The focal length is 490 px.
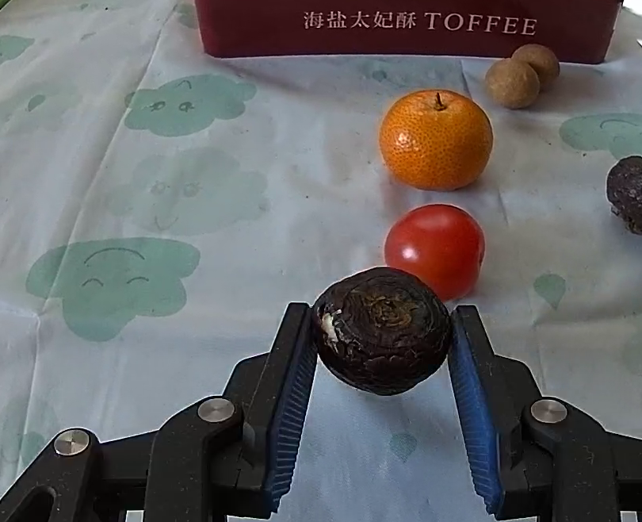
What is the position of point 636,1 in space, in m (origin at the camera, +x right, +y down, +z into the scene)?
(0.242, -0.195, 0.279)

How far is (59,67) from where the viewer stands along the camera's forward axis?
24.9 centimetres

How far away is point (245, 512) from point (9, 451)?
0.114 m

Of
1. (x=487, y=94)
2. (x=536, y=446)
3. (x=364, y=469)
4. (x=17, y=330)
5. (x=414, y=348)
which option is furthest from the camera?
(x=487, y=94)

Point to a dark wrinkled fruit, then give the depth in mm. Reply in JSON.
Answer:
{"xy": [382, 342], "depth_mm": 106}

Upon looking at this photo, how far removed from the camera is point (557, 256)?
0.164 metres

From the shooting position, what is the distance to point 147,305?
0.162 meters

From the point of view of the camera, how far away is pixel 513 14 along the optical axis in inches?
8.32

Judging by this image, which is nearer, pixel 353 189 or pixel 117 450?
pixel 117 450

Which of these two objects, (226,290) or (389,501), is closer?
(389,501)

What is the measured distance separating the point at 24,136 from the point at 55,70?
0.059 metres

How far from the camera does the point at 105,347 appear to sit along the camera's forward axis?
15.3cm

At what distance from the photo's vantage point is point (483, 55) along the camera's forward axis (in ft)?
0.767

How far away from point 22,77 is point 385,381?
0.281 m

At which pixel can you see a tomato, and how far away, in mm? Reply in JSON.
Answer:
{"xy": [435, 249], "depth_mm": 141}

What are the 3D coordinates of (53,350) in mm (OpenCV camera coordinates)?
(-95, 34, 153)

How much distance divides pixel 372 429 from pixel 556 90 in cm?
18.9

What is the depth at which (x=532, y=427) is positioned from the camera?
0.236 feet

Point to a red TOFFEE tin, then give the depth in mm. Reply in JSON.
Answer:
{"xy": [418, 27], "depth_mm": 222}

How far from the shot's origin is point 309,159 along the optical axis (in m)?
0.195
